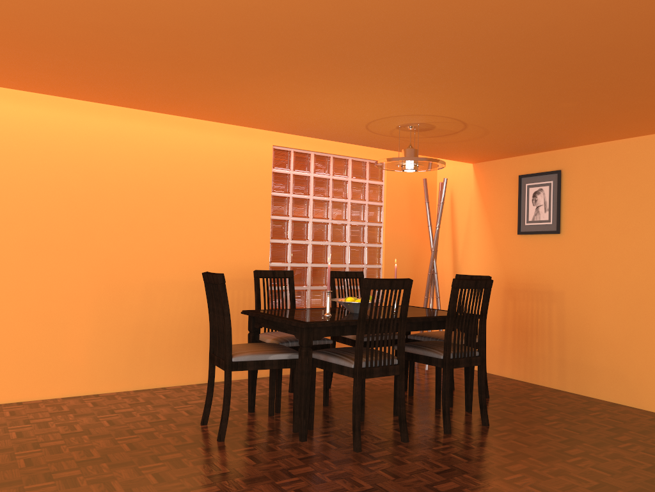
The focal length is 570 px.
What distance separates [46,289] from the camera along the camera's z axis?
11.1 feet

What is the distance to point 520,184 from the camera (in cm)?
433

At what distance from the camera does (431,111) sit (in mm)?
3133

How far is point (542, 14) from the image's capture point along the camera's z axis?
188 cm

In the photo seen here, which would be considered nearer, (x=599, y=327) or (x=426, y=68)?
(x=426, y=68)

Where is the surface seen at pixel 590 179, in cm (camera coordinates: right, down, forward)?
(180, -46, 388)

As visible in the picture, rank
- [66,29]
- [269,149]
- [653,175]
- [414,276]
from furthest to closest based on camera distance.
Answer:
[414,276] > [269,149] > [653,175] > [66,29]

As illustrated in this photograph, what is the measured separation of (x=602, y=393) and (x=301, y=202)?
2.49 meters

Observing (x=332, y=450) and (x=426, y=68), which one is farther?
(x=332, y=450)

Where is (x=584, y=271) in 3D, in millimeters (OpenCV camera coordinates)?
(1764, 178, 3897)

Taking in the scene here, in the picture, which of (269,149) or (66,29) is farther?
(269,149)

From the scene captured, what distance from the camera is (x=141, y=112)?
3.70 m

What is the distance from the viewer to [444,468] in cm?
244

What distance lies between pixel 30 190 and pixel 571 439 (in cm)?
330

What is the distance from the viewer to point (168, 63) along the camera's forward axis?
2461mm

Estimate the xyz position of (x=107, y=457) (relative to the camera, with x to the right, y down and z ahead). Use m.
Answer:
(-0.95, 0.91, 2.45)

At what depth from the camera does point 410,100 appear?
2943 millimetres

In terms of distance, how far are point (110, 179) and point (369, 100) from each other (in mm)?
1746

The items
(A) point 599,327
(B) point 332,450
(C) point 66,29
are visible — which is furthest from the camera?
(A) point 599,327

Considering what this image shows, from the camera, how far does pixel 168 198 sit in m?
3.79

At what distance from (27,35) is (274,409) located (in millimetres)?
2250

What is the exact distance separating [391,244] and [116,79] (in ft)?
9.01

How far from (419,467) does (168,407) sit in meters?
1.57
